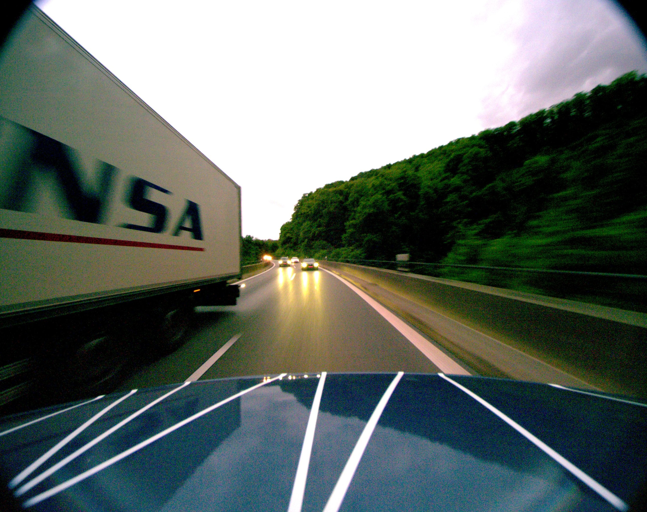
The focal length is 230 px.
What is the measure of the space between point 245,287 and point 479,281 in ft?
48.3

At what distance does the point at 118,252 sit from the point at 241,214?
4.61 meters

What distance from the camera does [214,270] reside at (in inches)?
213

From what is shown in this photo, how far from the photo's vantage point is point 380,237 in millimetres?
67787

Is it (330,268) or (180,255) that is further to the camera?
(330,268)

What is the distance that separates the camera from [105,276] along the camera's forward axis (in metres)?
2.68

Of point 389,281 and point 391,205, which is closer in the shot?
point 389,281

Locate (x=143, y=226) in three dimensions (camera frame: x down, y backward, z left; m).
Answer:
(-0.46, -3.25, 2.59)

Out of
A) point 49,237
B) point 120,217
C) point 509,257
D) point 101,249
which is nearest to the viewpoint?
point 49,237

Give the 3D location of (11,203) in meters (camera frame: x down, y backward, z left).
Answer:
(-0.45, -1.87, 2.59)

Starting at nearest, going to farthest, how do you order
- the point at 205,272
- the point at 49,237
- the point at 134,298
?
1. the point at 49,237
2. the point at 134,298
3. the point at 205,272

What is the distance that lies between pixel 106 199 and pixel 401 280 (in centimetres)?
703

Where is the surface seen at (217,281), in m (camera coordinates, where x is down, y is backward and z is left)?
(0.54, -5.41, 2.55)

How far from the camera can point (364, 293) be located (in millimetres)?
9455

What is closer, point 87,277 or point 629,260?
point 87,277

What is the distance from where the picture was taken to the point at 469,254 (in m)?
19.2

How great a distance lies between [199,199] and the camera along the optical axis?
15.6 ft

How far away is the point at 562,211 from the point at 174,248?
2610 cm

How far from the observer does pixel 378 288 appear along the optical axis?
988cm

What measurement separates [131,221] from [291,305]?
221 inches

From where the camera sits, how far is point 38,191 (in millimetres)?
2055

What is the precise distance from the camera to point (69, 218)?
2308mm

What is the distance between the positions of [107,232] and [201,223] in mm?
2167
